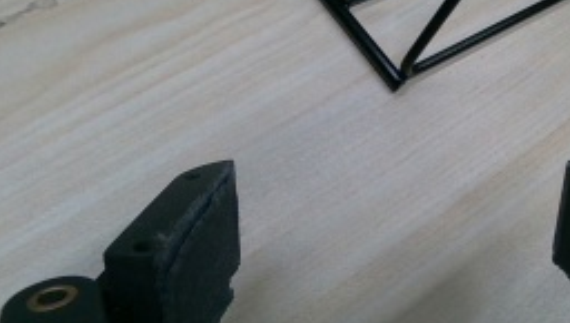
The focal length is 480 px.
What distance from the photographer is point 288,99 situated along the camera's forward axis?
141mm

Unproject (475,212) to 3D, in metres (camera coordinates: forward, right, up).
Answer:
(0.125, 0.052, -0.014)

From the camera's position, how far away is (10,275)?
12.2 cm

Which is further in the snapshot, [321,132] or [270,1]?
[270,1]

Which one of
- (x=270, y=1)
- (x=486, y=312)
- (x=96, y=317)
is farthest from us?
(x=270, y=1)

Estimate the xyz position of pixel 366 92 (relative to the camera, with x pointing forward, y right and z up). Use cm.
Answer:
(14.2, 2.5, 2.1)

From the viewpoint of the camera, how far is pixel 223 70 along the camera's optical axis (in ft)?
0.478

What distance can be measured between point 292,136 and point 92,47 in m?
0.065

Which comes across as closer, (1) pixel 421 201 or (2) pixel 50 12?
(1) pixel 421 201

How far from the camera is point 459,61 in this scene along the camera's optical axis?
0.482 ft

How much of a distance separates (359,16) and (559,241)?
0.096 m

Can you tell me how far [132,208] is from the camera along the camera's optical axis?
0.128m

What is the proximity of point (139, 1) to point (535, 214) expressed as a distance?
13.5cm

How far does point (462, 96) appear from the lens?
14.1 cm

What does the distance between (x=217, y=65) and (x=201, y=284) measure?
0.084 metres

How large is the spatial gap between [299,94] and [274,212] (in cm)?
3.7

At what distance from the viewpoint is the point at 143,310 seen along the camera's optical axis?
0.067 metres

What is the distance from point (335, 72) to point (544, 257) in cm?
7.9

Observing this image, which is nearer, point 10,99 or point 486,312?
point 486,312

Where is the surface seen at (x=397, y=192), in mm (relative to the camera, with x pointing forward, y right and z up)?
(128, 31, -8)

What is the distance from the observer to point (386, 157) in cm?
13.2

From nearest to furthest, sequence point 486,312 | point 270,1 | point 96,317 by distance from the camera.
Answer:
point 96,317 → point 486,312 → point 270,1

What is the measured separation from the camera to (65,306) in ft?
0.212
